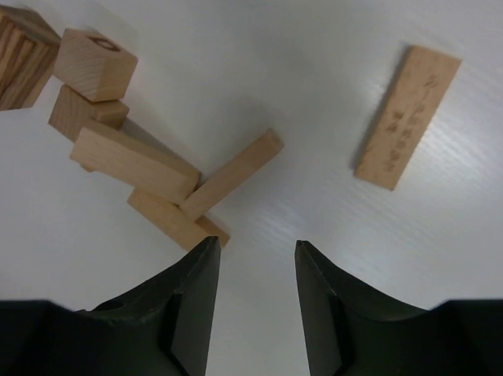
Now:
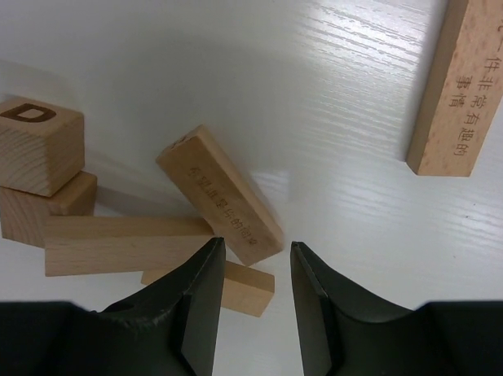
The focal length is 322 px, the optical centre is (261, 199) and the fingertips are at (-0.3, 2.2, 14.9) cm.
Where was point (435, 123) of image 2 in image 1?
[373, 140]
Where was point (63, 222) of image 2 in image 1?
[94, 124]
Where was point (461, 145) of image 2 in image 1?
[389, 163]
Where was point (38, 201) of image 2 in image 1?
[84, 103]
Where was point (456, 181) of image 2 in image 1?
[382, 191]
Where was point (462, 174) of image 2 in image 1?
[387, 187]
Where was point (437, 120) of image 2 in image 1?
[375, 138]
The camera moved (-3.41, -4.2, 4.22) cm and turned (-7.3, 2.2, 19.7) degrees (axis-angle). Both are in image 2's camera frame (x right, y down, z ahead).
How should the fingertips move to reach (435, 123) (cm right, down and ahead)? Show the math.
In image 1: (373, 140)
Lens distortion: small
Corrected for the turn = (373, 140) rotated by (7.3, -2.2, -19.7) degrees = (329, 64)
Parallax in x = 329 - 435 = -106 px
Pixels from centre = 329 - 261 = 68 px
Depth = (focal length * move right - pixels from centre * move ahead) / parallax = (322 * (-3.41) - 68 * 4.22) / (-106) = (-1098.02 - 286.96) / (-106) = -1384.98 / (-106) = 13.1 cm
Right of the camera = (x - centre x) * depth / focal length = (435 - 261) * 13.1 / 322 = 7.1 cm
Down from the camera = (y - centre y) * depth / focal length = (123 - 199) * 13.1 / 322 = -3.1 cm
Offset = (right, down, depth) - fingertips = (7.1, -3.1, 13.1) - (-0.3, 2.2, 14.9) = (7.4, -5.3, -1.8) cm
Would closing now pinch that exact spot? no
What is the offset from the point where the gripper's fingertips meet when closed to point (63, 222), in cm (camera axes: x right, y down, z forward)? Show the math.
In image 1: (94, 124)
Lens distortion: small
Corrected for the turn = (94, 124) rotated by (7.3, -2.2, -19.7) degrees = (50, 145)
Parallax in y = 145 - 222 = -77 px
Pixels from centre = 145 - 199 = -54 px
Depth = (focal length * move down - pixels from centre * move ahead) / parallax = (322 * (-4.2) - (-54) * 4.22) / (-77) = (-1352.4 - (-227.88)) / (-77) = -1124.52 / (-77) = 14.6 cm
Right of the camera = (x - centre x) * depth / focal length = (63 - 261) * 14.6 / 322 = -9.0 cm
Down from the camera = (y - centre y) * depth / focal length = (222 - 199) * 14.6 / 322 = 1.0 cm
Offset = (right, down, depth) - fingertips = (-9.0, 1.0, 14.6) - (-0.3, 2.2, 14.9) = (-8.7, -1.2, -0.3) cm
Would closing now pinch that exact spot? no
